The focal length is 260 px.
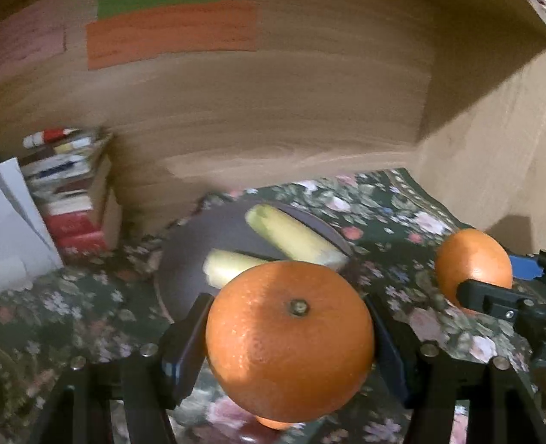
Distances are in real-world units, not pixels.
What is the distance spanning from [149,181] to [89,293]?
177 millimetres

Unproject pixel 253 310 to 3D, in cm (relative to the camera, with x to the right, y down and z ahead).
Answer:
(-0.6, 2.8, 8.0)

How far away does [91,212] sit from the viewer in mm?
225

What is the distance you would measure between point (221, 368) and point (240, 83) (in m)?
0.310

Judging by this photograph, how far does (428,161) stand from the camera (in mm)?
414

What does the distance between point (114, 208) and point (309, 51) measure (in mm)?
324

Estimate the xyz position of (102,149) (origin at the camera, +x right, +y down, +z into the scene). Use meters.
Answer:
(-0.182, -0.078, 0.230)

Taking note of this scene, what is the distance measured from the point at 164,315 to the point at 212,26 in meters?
0.309

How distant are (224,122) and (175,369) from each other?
1.011ft

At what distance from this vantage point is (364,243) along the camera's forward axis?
0.303m

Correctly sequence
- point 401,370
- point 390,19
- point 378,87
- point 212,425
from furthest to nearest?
point 378,87 > point 390,19 > point 212,425 > point 401,370

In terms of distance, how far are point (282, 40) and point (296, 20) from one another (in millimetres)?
32

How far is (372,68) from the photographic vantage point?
0.324 m

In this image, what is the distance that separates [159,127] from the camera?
0.294 meters

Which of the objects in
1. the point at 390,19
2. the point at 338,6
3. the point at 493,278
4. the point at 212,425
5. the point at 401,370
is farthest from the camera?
the point at 390,19

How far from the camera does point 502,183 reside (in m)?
0.273

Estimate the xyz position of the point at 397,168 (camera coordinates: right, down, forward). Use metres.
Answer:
(0.239, -0.106, 0.462)

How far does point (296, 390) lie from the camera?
67mm

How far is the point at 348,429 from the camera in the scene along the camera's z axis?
14.2cm

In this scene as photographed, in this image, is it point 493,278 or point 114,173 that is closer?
point 493,278

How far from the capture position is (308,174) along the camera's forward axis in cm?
40.4

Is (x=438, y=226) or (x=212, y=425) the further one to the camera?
(x=438, y=226)

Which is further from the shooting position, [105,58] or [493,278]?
[105,58]
